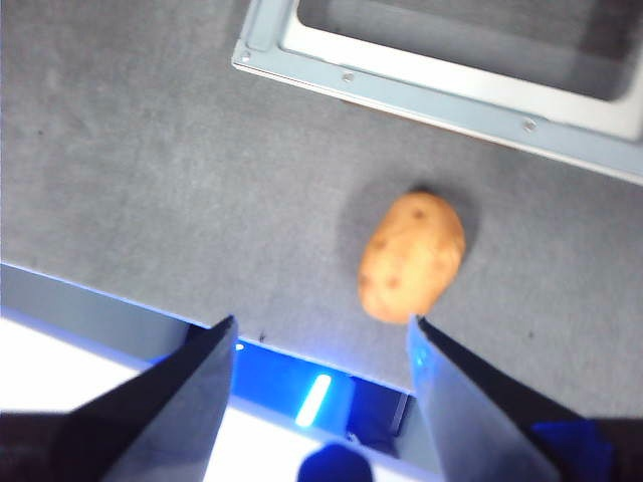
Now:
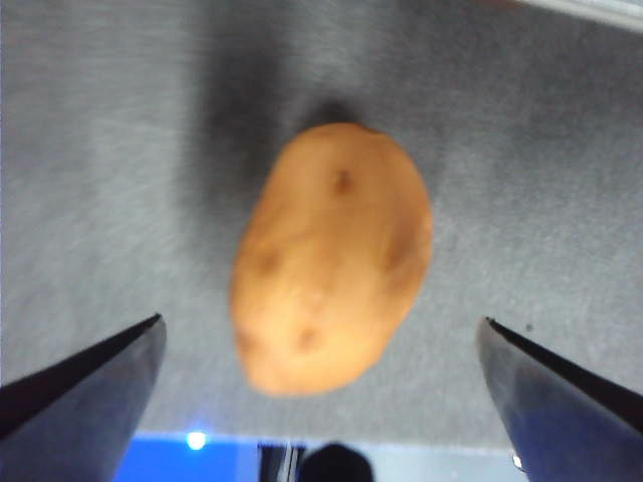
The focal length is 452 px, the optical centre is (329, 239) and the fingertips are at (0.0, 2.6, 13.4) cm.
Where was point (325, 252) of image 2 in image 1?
[406, 241]
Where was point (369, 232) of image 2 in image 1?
[428, 235]
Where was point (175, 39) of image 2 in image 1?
[353, 152]
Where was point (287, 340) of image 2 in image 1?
[384, 282]
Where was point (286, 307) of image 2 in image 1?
[385, 265]
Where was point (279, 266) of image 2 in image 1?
[384, 246]
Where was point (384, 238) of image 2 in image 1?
[435, 238]
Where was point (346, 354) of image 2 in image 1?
[411, 295]
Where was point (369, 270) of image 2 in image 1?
[426, 252]
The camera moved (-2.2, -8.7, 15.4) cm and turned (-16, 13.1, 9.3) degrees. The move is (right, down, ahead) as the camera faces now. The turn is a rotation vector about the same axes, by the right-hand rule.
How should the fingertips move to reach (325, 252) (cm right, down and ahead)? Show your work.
Same point in image 1: (406, 241)
Lens distortion: small
Without the rotation = (406, 241) rotated by (16, -13.1, -9.3) degrees = (291, 108)
Shift in y = 108 − 252 = -144 px
Pixels from centre = 108 − 239 = -131 px
Depth = (focal length × move down − pixels from centre × move ahead) / shift = (452 × (-8.7) − (-131) × 15.4) / (-144) = (-3932.4 − (-2017.4)) / (-144) = -1915 / (-144) = 13.3 cm
Right of the camera = (x − centre x) × depth / focal length = (325 − 329) × 13.3 / 452 = -0.1 cm
Down from the camera = (y − centre y) × depth / focal length = (252 − 239) × 13.3 / 452 = 0.4 cm
Offset = (right, down, depth) − fingertips = (-0.1, 0.4, 13.3) − (0.0, 2.6, 13.4) = (-0.1, -2.2, -0.1) cm
Between the fingers? no
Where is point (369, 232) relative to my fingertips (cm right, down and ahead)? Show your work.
Same point in image 1: (428, 235)
Lens distortion: small
Without the rotation = (428, 235) rotated by (16, -13.1, -9.3) degrees = (312, 99)
Shift in y = 99 − 232 = -133 px
Pixels from centre = 99 − 239 = -140 px
Depth = (focal length × move down − pixels from centre × move ahead) / shift = (452 × (-8.7) − (-140) × 15.4) / (-133) = (-3932.4 − (-2156)) / (-133) = -1776.4 / (-133) = 13.4 cm
Right of the camera = (x − centre x) × depth / focal length = (369 − 329) × 13.4 / 452 = 1.2 cm
Down from the camera = (y − centre y) × depth / focal length = (232 − 239) × 13.4 / 452 = -0.2 cm
Offset = (right, down, depth) − fingertips = (1.2, -0.2, 13.4) − (0.0, 2.6, 13.4) = (1.2, -2.8, 0.0) cm
Between the fingers? no
